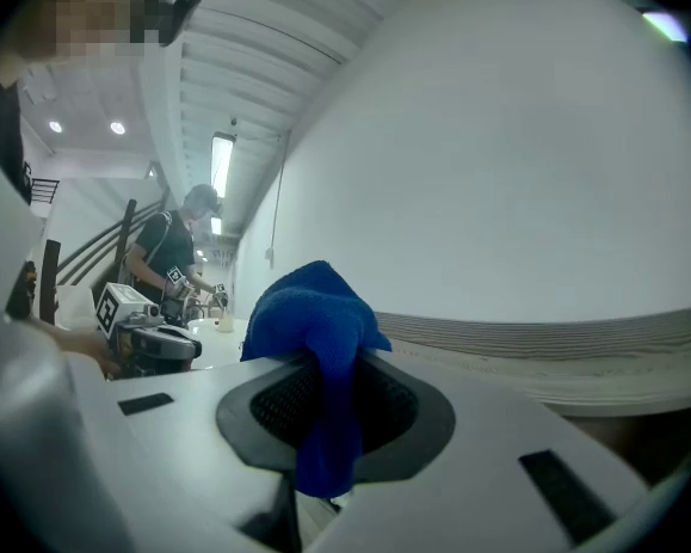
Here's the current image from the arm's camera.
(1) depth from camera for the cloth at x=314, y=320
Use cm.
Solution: I'd say 9.8 cm.
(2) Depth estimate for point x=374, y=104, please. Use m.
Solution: I'd estimate 0.507 m.
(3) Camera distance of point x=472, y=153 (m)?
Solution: Depth: 0.265 m.
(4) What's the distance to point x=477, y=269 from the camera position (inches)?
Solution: 10.5 in, roughly.
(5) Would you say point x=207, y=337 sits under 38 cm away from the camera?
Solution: No.
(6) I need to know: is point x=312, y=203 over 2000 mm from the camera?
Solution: No.
